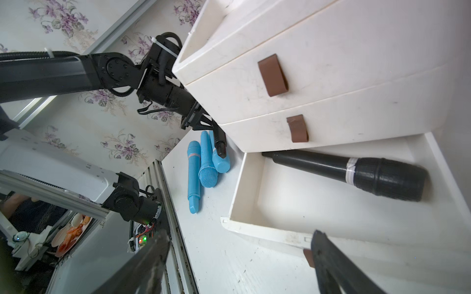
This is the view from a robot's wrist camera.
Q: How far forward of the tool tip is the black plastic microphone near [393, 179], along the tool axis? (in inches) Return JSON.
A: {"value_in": 3.6}
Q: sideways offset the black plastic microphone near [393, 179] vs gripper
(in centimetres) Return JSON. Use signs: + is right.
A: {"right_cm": 17.6}
